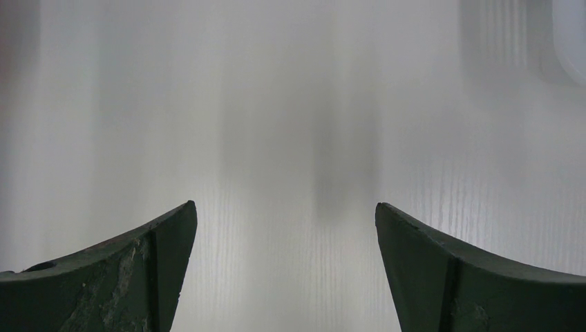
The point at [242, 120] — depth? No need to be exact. Roughly 32 centimeters.
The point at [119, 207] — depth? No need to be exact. Roughly 36 centimeters.
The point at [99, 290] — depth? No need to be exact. Roughly 7 centimeters.
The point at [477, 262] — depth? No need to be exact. Roughly 8 centimeters.
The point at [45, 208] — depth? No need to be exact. Roughly 39 centimeters.
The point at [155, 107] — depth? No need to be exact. Roughly 35 centimeters.
